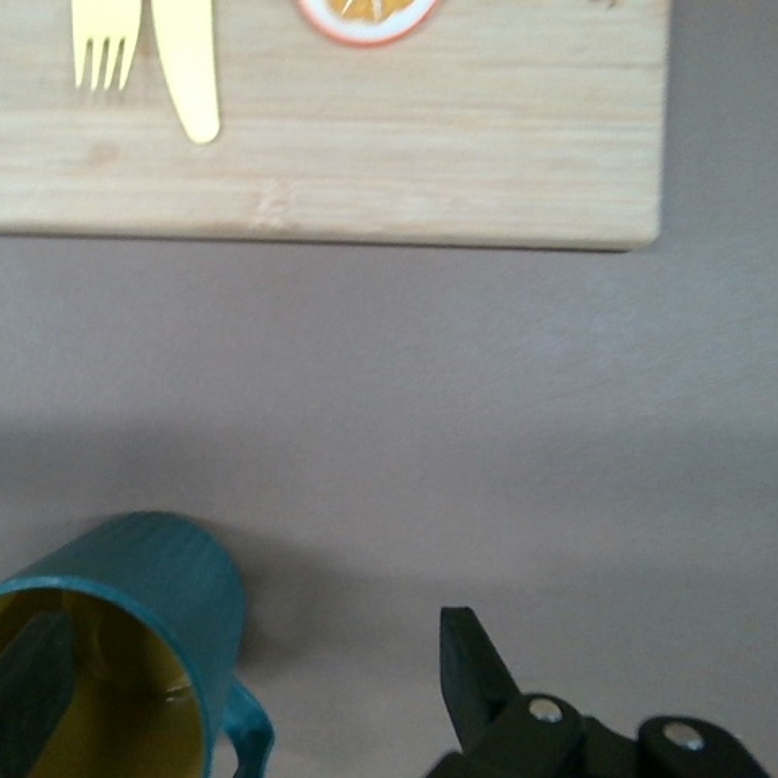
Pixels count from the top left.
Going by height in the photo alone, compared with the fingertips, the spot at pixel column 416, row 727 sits lower.
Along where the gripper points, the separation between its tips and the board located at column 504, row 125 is 8.1 centimeters.
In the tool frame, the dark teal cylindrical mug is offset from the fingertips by 3.0 centimeters left, 0.5 centimeters up and 0.8 centimeters forward.
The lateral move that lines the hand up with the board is 8.7 centimeters right.
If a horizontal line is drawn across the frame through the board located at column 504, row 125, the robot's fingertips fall below it.
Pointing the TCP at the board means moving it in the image up.
